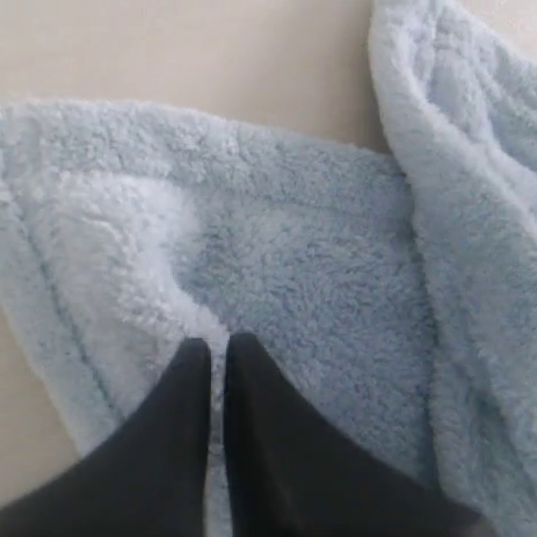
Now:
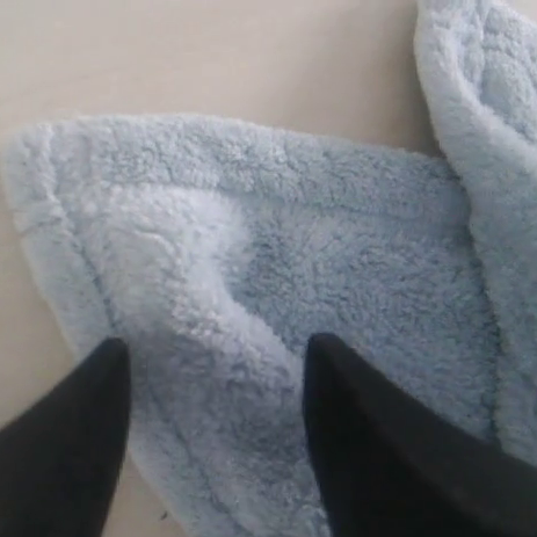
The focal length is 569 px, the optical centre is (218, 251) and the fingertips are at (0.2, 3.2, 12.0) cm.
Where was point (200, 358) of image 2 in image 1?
[144, 345]
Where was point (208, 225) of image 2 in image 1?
[157, 214]
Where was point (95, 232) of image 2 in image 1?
[43, 218]
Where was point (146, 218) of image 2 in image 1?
[95, 205]
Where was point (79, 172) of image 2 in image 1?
[27, 156]
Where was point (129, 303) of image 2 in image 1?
[75, 290]
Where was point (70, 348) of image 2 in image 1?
[15, 335]
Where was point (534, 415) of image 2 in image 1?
[464, 404]
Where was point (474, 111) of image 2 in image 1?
[421, 109]
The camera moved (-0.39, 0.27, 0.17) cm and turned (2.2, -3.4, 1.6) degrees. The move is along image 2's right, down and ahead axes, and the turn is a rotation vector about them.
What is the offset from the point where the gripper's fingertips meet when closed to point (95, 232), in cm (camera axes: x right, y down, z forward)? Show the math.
In image 1: (43, 218)
Lens distortion: small
With the camera's turn undone = (43, 218) rotated by (-2.2, 3.4, -1.6) degrees = (79, 245)
Parallax in x = 79 - 95 = -16 px
Pixels from centre = 79 - 218 = -139 px
Depth = (focal length · move right - pixels from centre · move ahead) / parallax = (569 · (-0.39) - (-139) · 0.17) / (-16) = (-221.91 - (-23.63)) / (-16) = -198.28 / (-16) = 12.4 cm
Right of the camera = (x - centre x) · depth / focal length = (95 - 218) · 12.4 / 569 = -2.7 cm
Down from the camera = (y - centre y) · depth / focal length = (232 - 251) · 12.4 / 569 = -0.4 cm
Offset = (right, down, depth) - fingertips = (-2.7, -0.4, 12.4) - (0.2, 3.2, 12.0) = (-2.9, -3.6, 0.4) cm
Between the fingers? no
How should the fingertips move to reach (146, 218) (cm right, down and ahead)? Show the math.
In image 1: (95, 205)
Lens distortion: small
With the camera's turn undone = (95, 205) rotated by (-2.2, 3.4, -1.6) degrees = (129, 230)
Parallax in x = 129 - 146 = -17 px
Pixels from centre = 129 - 218 = -89 px
Depth = (focal length · move right - pixels from centre · move ahead) / parallax = (569 · (-0.39) - (-89) · 0.17) / (-17) = (-221.91 - (-15.13)) / (-17) = -206.78 / (-17) = 12.2 cm
Right of the camera = (x - centre x) · depth / focal length = (146 - 218) · 12.2 / 569 = -1.5 cm
Down from the camera = (y - centre y) · depth / focal length = (218 - 251) · 12.2 / 569 = -0.7 cm
Offset = (right, down, depth) - fingertips = (-1.5, -0.7, 12.2) - (0.2, 3.2, 12.0) = (-1.7, -3.9, 0.2) cm
Between the fingers? no
